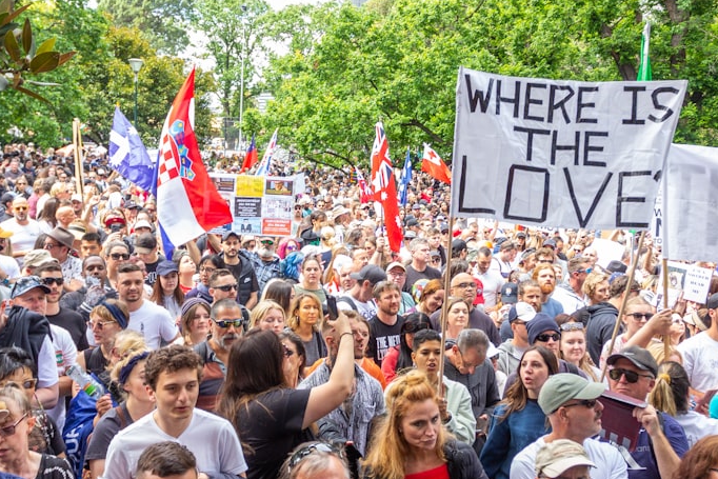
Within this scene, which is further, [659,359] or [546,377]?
[659,359]

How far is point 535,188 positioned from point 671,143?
99 centimetres

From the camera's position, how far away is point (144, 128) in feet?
197

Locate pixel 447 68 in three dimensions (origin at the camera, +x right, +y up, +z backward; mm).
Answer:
(2247, 4303, -23219)

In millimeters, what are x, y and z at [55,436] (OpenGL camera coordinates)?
(-1560, -1012, -4820)

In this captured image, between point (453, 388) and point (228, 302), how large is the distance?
5.40ft

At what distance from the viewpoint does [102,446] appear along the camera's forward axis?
4.60 m

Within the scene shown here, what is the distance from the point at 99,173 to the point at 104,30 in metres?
7.13

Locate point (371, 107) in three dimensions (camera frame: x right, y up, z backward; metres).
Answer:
(0.33, 3.50, -24.55)

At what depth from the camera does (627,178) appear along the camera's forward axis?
248 inches

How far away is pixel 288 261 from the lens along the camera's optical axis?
37.1ft

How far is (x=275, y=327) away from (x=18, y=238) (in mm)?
5611

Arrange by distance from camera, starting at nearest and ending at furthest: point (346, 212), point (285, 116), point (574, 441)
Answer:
point (574, 441)
point (346, 212)
point (285, 116)

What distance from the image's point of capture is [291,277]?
36.3 feet

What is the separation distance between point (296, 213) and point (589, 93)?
1522cm

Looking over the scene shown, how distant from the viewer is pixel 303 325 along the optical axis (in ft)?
22.8

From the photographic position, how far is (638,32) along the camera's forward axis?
20.3m

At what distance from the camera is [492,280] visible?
472 inches

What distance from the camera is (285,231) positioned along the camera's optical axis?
12339mm

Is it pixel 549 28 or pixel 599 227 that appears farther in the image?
pixel 549 28

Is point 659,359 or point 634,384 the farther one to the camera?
point 659,359

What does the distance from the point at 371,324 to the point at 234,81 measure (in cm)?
6166

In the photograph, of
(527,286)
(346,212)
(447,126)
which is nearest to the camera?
(527,286)
